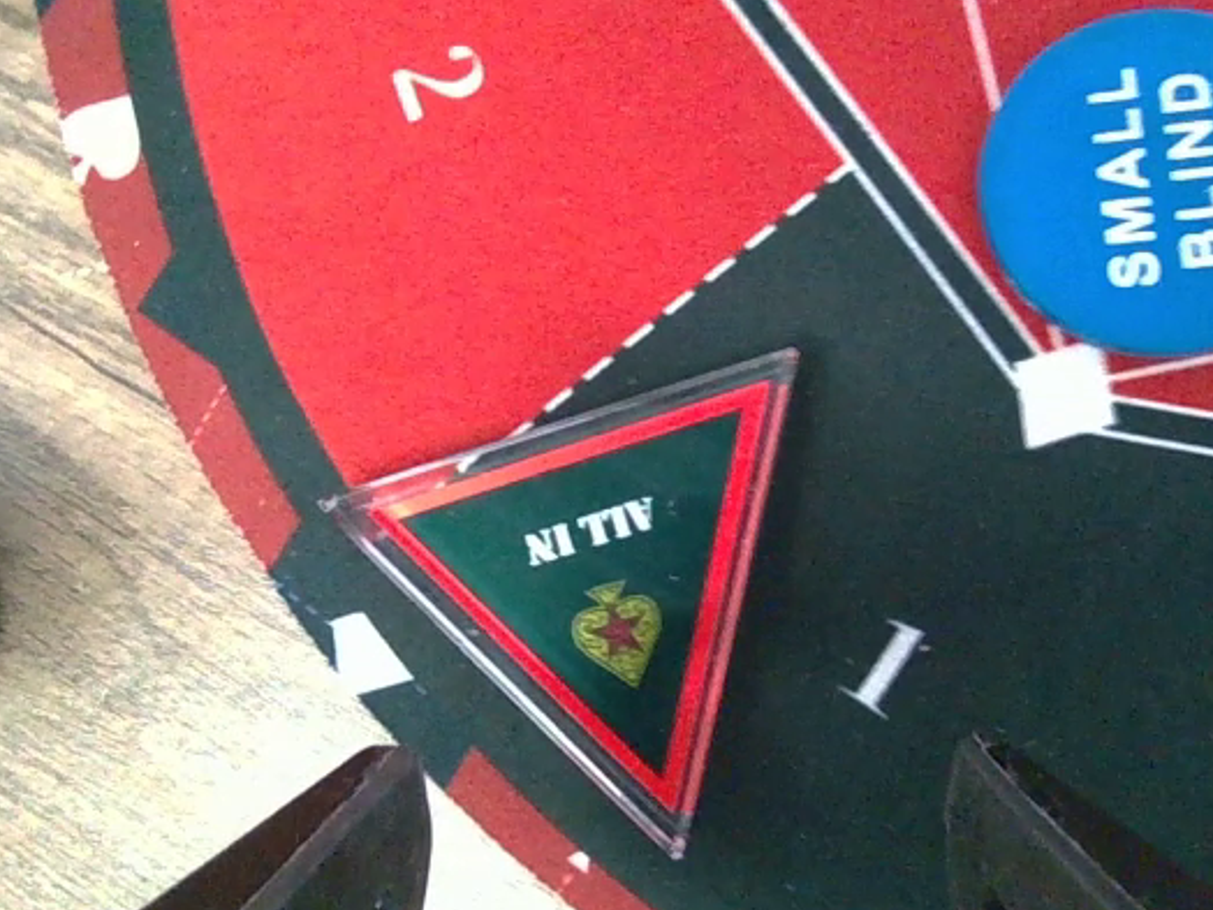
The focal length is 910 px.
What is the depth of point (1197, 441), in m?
0.12
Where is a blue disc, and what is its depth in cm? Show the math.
Pixel: (1167, 165)
Opposite edges: (1166, 10), (1166, 353)
Size in pixels = 353 − 10 = 343 px
Physical size ≈ 4.8 cm
Depth = focal length × physical size ÷ size in pixels = 910 × 4.8 ÷ 343 = 12.7 cm
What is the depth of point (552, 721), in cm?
13.1
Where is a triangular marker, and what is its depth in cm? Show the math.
Pixel: (575, 552)
Opposite edges: (332, 513), (739, 604)
Size in pixels = √((739 − 332)² + (604 − 513)²) = 417 px
Physical size ≈ 6.3 cm
Depth = focal length × physical size ÷ size in pixels = 910 × 6.3 ÷ 417 = 13.7 cm
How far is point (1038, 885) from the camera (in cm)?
7.6
